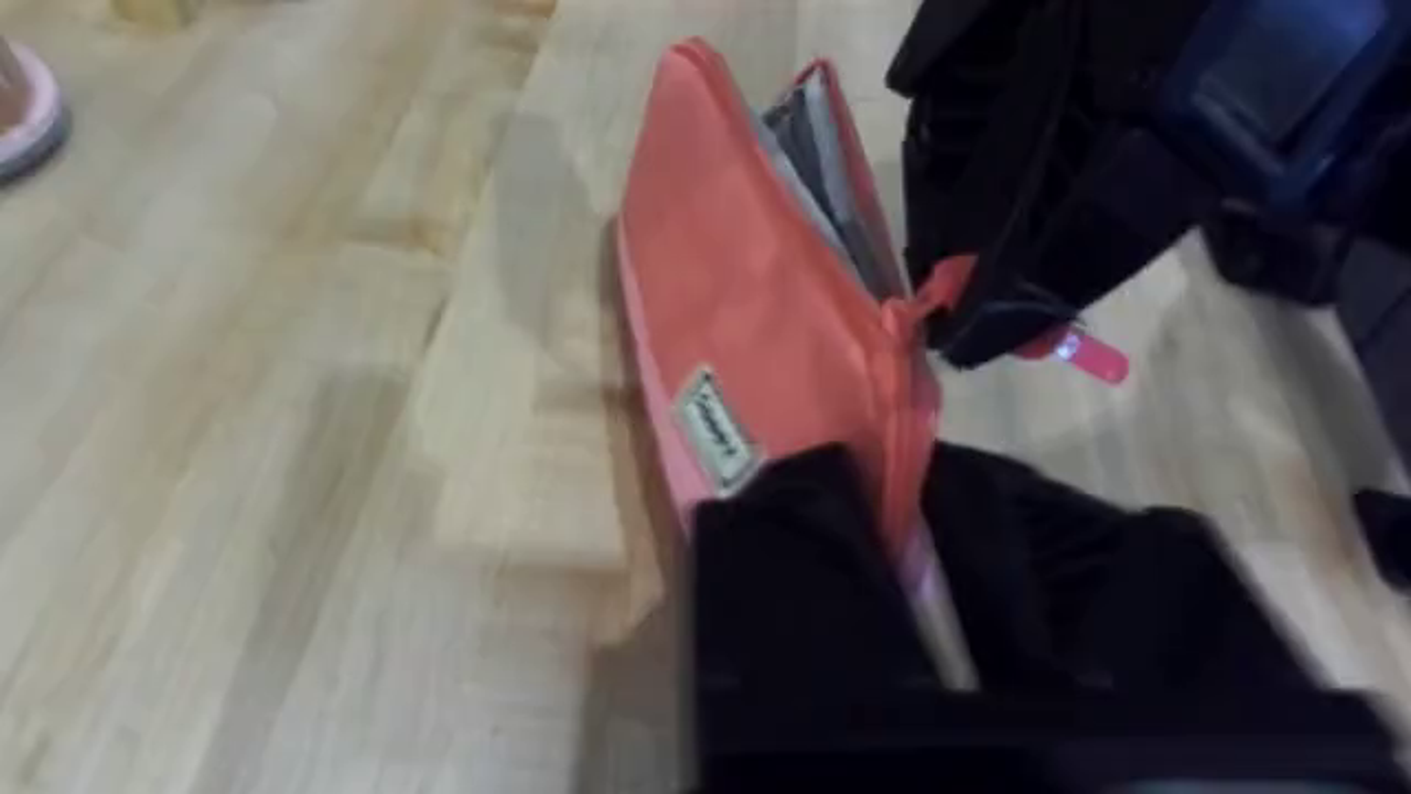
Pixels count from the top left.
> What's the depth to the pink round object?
12.2 inches
